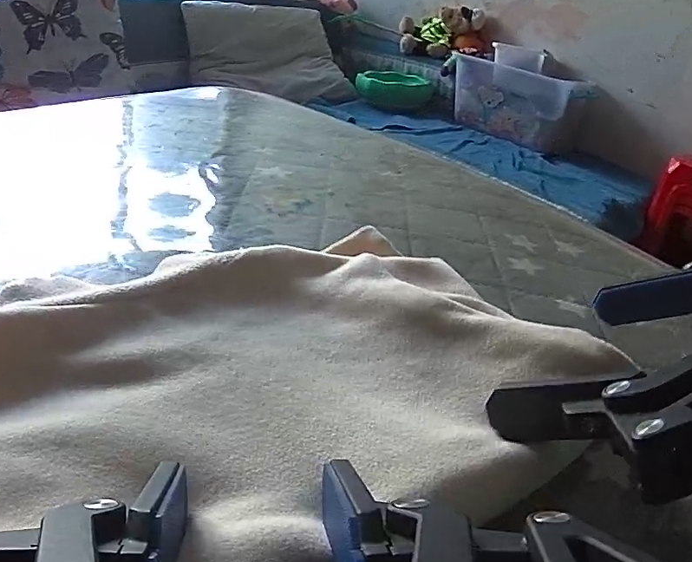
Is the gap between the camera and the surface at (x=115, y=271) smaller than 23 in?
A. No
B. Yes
B.
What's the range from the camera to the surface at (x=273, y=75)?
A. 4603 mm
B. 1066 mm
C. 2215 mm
C.
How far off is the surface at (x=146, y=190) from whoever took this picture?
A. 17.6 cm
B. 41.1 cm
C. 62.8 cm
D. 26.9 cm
B.
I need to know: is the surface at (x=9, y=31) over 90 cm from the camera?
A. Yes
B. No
A.
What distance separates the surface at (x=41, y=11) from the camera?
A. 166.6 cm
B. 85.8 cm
A.
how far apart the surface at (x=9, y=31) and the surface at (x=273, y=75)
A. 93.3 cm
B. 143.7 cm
A.
